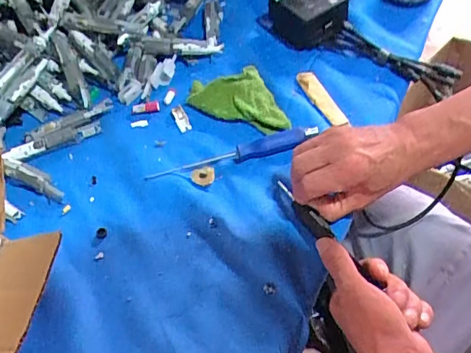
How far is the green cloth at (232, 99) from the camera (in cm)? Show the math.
Edge pixels: (188, 94), (291, 125)
True size parallel to the image plane: about 12.3 cm
Size in pixels = sqrt((291 - 188)^2 + (125 - 94)^2) = 108 px
Focal length: about 470 px
Distance = focal length * true size / size in pixels = 470 * 12.3 / 108 = 53.5 cm
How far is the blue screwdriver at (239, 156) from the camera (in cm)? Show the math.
Edge pixels: (145, 179), (319, 129)
True size parallel to the image plane: about 19.5 cm
Size in pixels = sqrt((319 - 145)^2 + (179 - 129)^2) = 181 px
Distance = focal length * true size / size in pixels = 470 * 19.5 / 181 = 50.6 cm
